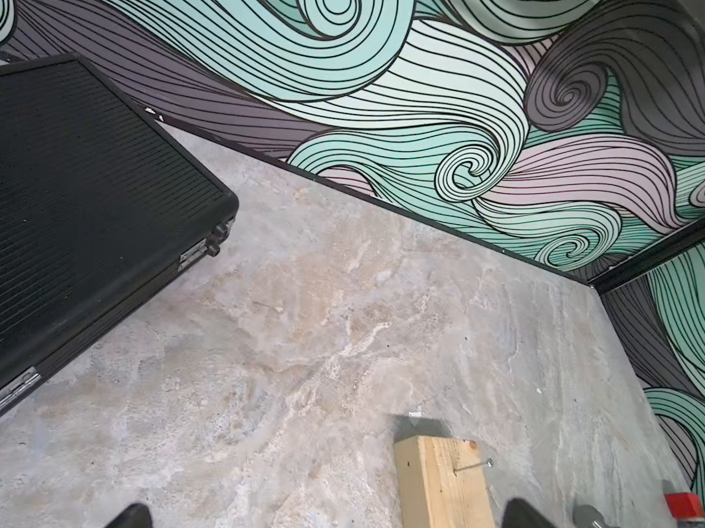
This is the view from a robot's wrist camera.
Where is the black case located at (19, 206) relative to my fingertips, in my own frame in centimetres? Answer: left 22.5 / up 3.3 / forward 20.3
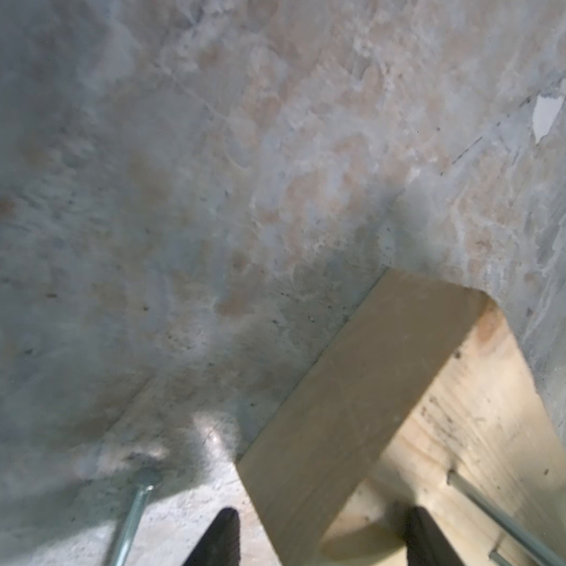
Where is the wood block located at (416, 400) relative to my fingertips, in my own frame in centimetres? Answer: right 2.3 / up 3.3 / forward 0.5
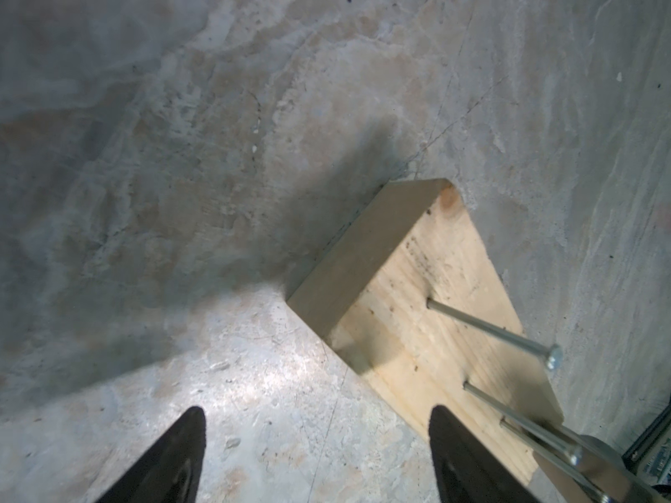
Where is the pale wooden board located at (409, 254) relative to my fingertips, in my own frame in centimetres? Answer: right 3.8 / up 3.7 / forward 4.0
